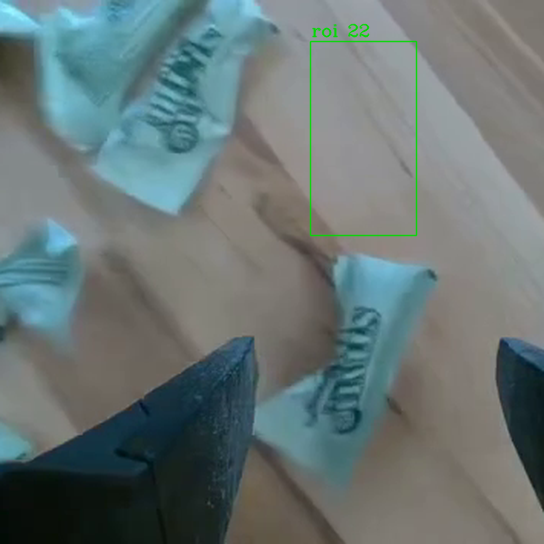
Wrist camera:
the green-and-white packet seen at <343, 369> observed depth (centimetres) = 12
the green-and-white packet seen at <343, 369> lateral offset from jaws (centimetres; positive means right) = -1
